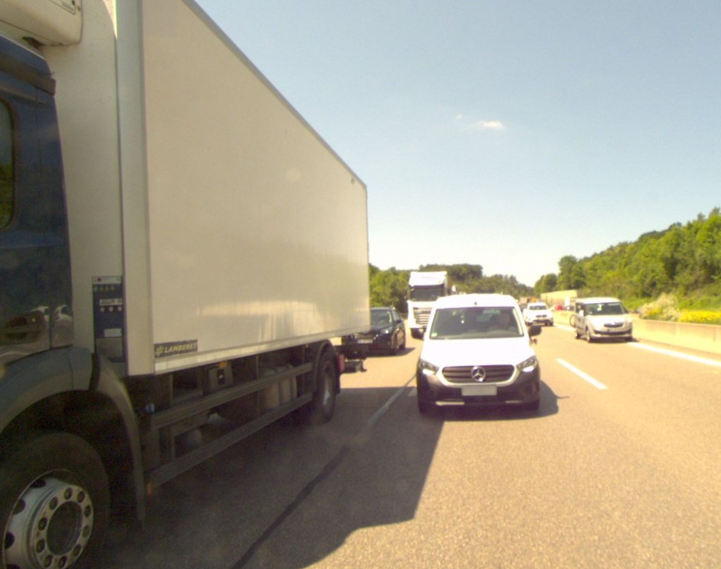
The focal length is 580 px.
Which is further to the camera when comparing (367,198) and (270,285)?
(367,198)

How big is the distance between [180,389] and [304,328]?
2.77 metres

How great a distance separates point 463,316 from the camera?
9205 millimetres

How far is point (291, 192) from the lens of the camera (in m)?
7.00

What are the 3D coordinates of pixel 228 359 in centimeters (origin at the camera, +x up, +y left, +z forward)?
(-64, 103, 507)

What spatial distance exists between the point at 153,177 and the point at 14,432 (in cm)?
186

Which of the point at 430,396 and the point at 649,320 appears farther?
the point at 649,320

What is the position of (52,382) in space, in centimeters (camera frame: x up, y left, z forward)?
(-54, 158, 342)

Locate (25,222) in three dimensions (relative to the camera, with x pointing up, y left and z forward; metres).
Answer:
(0.30, 1.64, 3.35)

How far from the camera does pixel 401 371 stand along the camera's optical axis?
1550 cm

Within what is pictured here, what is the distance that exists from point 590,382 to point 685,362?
4.60 metres

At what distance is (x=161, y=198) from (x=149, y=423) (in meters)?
1.59

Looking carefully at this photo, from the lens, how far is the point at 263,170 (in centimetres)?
612

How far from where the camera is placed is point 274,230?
253 inches

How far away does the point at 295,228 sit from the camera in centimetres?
698

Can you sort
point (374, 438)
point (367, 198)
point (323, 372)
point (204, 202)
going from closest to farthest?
point (204, 202) < point (374, 438) < point (323, 372) < point (367, 198)

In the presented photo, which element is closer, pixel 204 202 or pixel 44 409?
pixel 44 409

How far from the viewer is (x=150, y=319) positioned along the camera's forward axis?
13.4ft

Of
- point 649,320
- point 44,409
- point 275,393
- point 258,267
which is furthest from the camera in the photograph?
point 649,320

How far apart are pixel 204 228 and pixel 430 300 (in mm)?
33311

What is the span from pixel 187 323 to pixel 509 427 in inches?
192

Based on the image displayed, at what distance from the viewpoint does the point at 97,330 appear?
12.8 feet

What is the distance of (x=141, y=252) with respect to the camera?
4.05 meters
